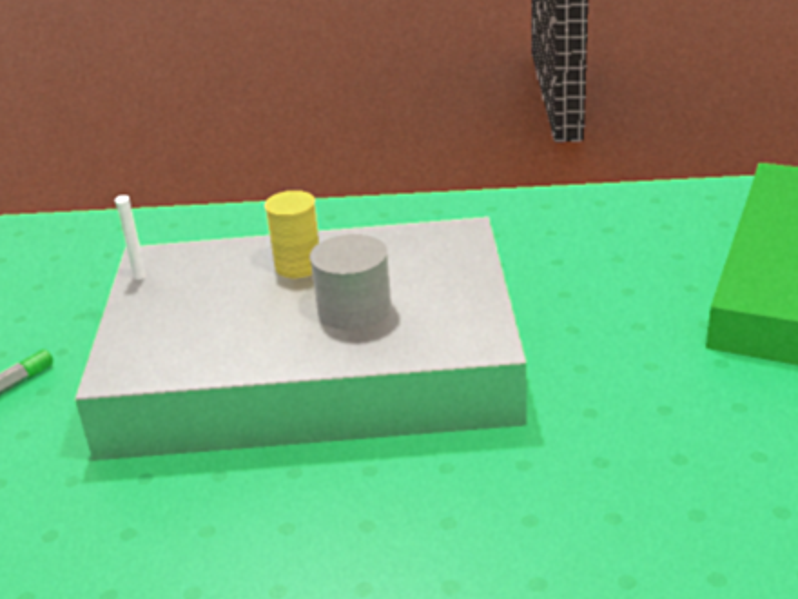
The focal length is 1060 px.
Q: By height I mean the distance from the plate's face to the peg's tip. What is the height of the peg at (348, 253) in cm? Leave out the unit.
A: 2.8
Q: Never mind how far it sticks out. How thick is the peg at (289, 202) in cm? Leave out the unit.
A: 2.2
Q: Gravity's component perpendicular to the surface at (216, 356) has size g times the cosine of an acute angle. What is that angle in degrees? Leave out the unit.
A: 0
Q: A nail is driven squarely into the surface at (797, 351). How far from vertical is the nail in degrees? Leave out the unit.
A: 90
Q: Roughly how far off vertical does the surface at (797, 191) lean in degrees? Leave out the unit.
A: 90
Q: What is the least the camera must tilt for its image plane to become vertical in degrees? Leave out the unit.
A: 33
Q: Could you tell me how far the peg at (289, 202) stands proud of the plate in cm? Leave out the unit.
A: 3.3
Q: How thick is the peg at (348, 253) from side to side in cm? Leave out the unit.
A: 3.2
